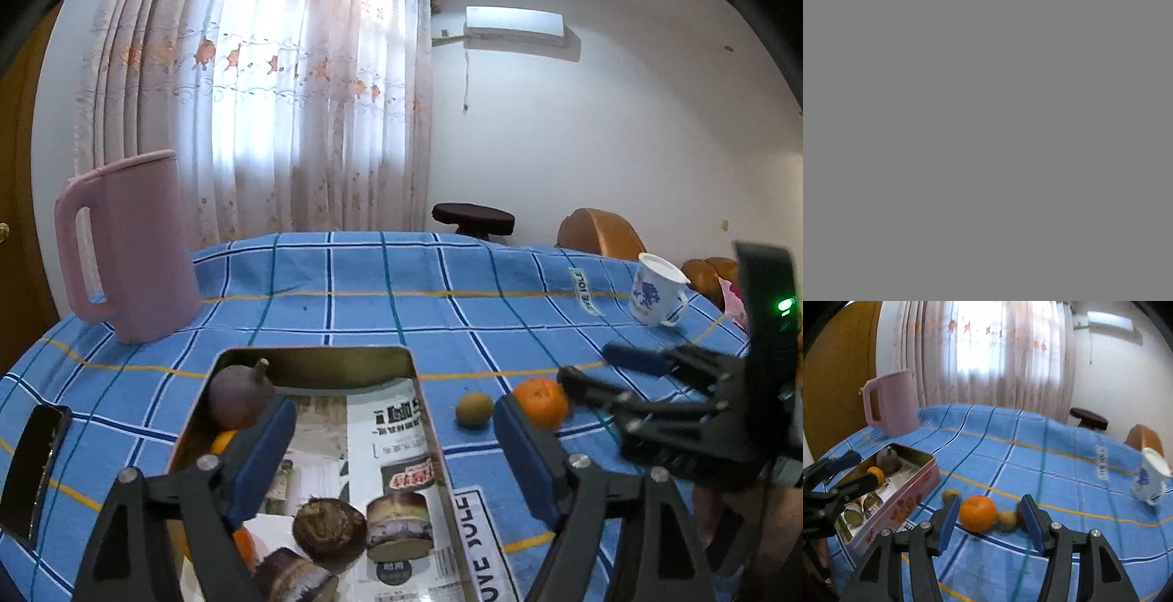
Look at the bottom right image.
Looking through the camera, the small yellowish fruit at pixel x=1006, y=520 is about 0.155 m away.
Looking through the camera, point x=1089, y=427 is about 1.532 m away.
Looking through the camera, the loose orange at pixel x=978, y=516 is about 0.147 m away.
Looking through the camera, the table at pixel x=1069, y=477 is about 0.245 m away.
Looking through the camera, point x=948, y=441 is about 0.357 m away.
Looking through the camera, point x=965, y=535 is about 0.156 m away.
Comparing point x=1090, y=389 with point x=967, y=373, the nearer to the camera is point x=967, y=373.
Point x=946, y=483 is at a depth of 0.231 m.
